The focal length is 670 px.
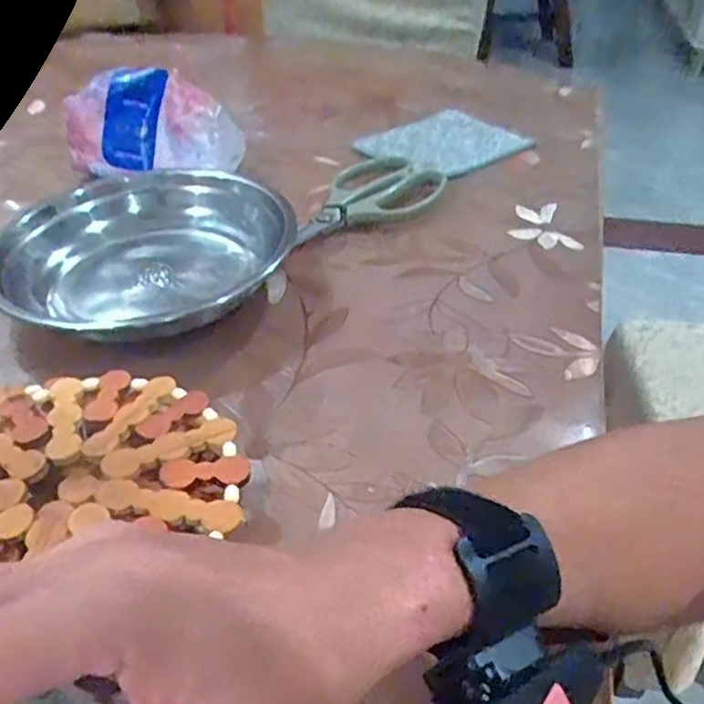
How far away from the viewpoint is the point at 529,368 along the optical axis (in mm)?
428

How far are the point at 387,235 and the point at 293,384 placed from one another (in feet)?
0.623

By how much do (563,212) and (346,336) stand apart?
0.278m

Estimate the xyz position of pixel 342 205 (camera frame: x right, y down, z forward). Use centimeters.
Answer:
(-0.8, -12.7, 58.5)

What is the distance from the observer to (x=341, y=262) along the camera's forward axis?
52.7 centimetres

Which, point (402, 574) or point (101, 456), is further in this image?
point (101, 456)

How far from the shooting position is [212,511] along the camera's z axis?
12.13 inches

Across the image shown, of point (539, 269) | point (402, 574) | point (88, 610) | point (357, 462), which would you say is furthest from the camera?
point (539, 269)

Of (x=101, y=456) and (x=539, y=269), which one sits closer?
(x=101, y=456)

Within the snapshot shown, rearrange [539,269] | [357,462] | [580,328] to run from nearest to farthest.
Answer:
[357,462], [580,328], [539,269]

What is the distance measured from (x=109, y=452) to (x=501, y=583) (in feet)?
0.670

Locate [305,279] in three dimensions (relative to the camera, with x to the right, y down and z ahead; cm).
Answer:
(-3.5, -5.5, 51.2)

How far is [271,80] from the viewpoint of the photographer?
95.0 centimetres

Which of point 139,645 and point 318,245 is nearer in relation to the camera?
point 139,645

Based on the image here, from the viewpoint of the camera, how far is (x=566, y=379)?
422 millimetres

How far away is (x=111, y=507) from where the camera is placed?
1.009ft

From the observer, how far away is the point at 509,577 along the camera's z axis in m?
0.219

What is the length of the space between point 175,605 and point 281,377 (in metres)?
0.268

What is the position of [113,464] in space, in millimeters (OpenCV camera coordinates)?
(-116, 55, 326)

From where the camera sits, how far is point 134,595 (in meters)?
0.159

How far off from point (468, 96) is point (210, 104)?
21.34 inches

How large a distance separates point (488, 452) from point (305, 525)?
0.112 metres

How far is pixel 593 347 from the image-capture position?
0.438 meters
